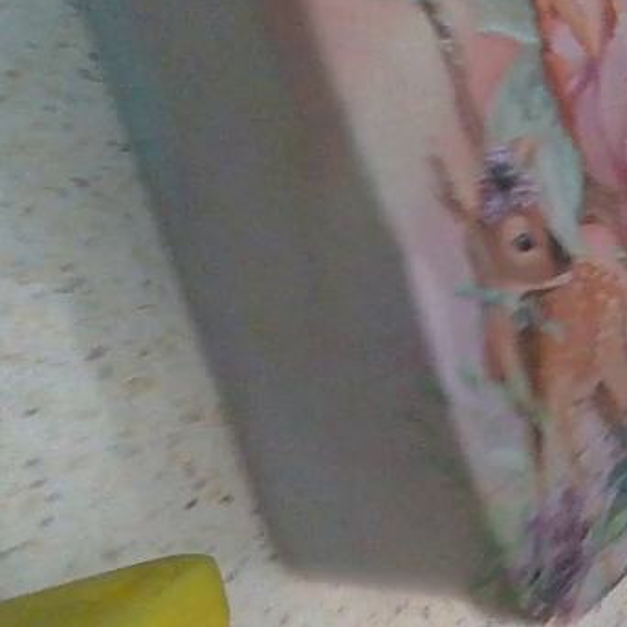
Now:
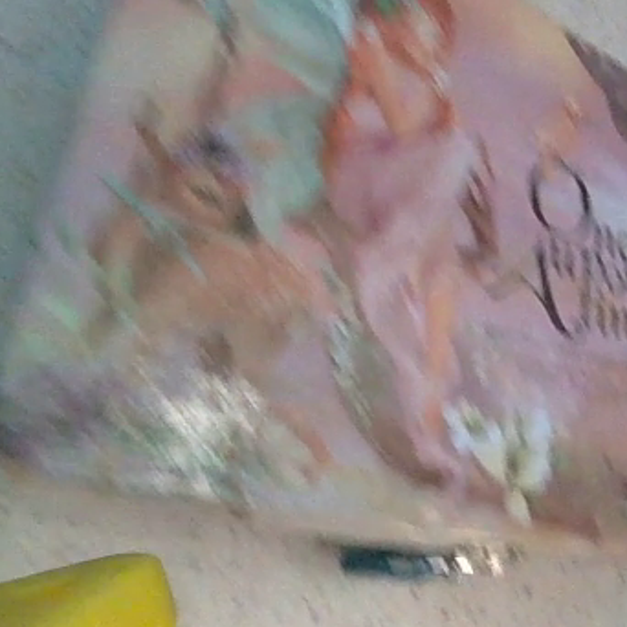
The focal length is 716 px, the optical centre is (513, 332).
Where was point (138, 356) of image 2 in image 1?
moved
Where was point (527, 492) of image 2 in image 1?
moved
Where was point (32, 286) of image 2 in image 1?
moved
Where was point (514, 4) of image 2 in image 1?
out of view
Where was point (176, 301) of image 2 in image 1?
moved
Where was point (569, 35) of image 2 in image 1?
out of view
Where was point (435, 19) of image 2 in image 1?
out of view
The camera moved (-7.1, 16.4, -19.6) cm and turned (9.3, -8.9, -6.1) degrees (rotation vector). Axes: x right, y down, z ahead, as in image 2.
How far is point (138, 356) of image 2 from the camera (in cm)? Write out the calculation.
Same point in image 1: it moved, so can't triangulate
Depth by eye ≈ 14.4 cm
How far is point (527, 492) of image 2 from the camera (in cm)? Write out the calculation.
Same point in image 1: it moved, so can't triangulate
Depth by eye ≈ 19.7 cm
